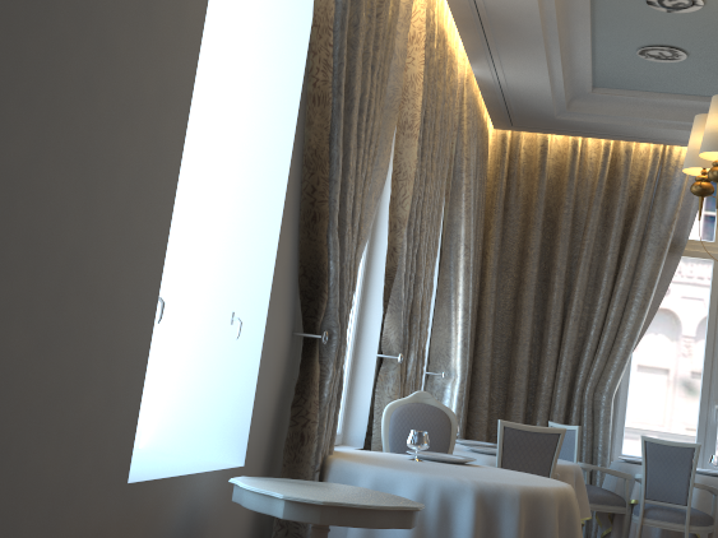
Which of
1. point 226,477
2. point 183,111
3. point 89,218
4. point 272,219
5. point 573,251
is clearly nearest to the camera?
point 89,218

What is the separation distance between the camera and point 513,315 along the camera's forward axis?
466 inches

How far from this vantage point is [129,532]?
4.23 meters

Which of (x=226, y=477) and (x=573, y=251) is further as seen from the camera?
(x=573, y=251)

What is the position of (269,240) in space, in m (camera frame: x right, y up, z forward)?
(-0.44, 0.14, 5.59)

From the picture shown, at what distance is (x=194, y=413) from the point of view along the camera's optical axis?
5.56m

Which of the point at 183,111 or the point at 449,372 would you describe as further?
the point at 449,372

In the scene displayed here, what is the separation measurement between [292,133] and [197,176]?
0.53 metres

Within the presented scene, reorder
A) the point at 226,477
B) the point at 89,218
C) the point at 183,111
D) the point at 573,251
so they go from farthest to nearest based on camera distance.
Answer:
1. the point at 573,251
2. the point at 226,477
3. the point at 183,111
4. the point at 89,218

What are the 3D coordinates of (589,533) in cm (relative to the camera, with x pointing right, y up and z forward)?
(227, -259, 1111)

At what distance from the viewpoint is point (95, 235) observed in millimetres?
3651

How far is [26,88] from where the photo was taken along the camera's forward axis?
3136 mm

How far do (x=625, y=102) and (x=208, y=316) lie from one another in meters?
6.48

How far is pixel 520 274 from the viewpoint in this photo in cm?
1168

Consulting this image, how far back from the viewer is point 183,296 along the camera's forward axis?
222 inches

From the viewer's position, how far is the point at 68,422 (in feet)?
11.9

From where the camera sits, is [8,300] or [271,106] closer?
[8,300]

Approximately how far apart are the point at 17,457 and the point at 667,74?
7.99m

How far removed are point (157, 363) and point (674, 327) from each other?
13.7m

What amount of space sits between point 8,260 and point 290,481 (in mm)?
2237

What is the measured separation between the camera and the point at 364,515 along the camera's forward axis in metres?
4.53

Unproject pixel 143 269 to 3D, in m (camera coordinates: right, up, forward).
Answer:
(-0.76, 0.00, 4.05)

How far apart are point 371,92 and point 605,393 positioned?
229 inches
